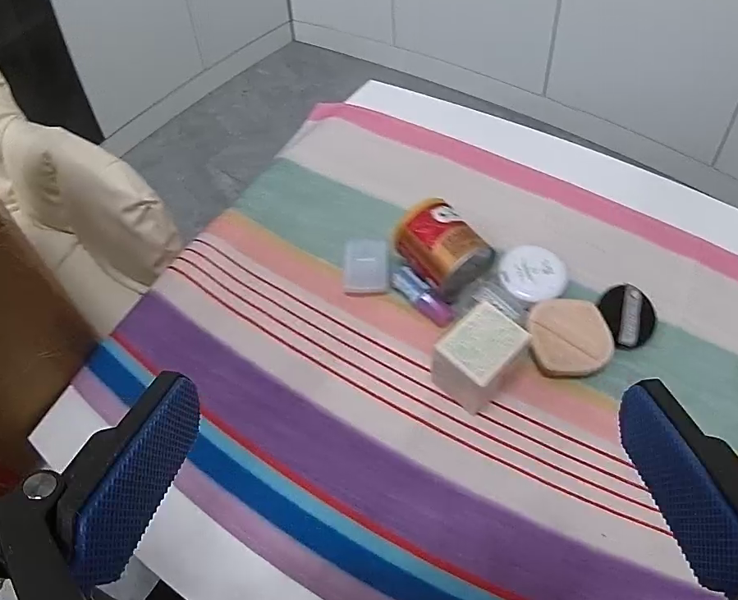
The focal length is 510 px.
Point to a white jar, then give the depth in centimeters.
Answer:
[534,273], 38.6 centimeters

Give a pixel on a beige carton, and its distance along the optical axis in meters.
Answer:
(480,355), 0.313 meters

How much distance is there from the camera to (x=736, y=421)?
0.31m

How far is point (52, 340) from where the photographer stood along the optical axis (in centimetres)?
34.2

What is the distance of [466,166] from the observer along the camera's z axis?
19.08 inches

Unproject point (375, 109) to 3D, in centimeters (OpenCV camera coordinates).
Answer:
(0.6, -21.6, 54.7)

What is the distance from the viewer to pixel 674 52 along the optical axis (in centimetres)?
84.5

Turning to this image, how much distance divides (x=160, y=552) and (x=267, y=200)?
32.5 cm

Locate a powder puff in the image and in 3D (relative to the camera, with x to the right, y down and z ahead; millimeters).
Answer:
(570, 347), at (145, 37, 346)

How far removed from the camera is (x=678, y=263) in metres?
0.40

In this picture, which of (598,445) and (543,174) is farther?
(543,174)

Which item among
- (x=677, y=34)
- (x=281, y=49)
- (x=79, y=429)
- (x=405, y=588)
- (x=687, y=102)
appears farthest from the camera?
(x=281, y=49)

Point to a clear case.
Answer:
(365, 267)

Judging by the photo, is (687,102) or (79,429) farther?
(687,102)

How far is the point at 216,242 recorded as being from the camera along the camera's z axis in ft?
1.46

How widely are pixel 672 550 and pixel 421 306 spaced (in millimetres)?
264

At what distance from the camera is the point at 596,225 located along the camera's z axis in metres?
0.43

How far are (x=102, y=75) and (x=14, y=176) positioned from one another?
0.76 metres

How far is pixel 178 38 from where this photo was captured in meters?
1.21

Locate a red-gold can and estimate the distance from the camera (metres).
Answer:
(443, 247), 0.363 metres

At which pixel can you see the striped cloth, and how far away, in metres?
(372, 456), 0.333 metres

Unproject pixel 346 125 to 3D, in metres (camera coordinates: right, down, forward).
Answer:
(-0.026, -0.190, 0.531)

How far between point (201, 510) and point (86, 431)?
0.392 ft
